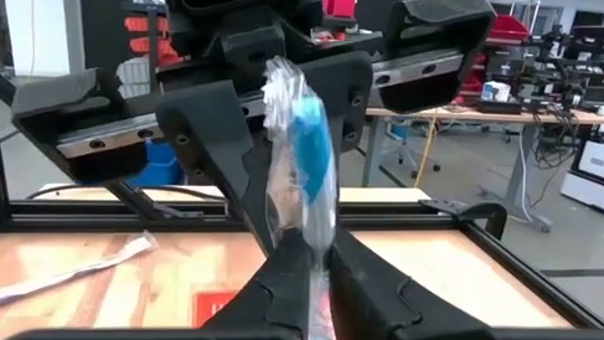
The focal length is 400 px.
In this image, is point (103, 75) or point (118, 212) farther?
point (118, 212)

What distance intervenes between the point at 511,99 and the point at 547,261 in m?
1.018

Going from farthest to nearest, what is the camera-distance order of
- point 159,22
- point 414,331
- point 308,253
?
point 159,22
point 308,253
point 414,331

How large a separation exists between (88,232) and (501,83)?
8.933 feet

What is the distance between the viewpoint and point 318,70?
0.146 metres

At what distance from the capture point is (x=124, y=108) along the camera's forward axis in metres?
0.156

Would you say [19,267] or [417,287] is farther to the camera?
[19,267]

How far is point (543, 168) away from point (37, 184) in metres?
3.578

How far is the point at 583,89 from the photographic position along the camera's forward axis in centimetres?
273.6

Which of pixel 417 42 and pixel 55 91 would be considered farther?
pixel 417 42

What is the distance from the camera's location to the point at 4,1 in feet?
14.373

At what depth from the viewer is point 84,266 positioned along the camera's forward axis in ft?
1.565

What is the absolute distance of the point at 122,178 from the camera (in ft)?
0.597

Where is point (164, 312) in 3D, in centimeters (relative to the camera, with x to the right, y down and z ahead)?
(-15.1, 15.5, 42.4)

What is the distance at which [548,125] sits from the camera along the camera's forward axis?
2666mm

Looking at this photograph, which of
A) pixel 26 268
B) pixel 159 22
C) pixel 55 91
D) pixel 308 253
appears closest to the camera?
pixel 308 253

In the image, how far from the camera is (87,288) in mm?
443

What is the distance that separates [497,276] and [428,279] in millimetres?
106

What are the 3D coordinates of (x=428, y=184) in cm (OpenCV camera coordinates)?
(101.8, 11.7, 332.5)

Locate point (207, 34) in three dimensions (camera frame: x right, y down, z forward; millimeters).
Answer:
(-37, -54, 156)

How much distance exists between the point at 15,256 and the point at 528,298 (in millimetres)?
661

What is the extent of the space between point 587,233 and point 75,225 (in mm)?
3214

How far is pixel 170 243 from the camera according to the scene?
55.4 centimetres
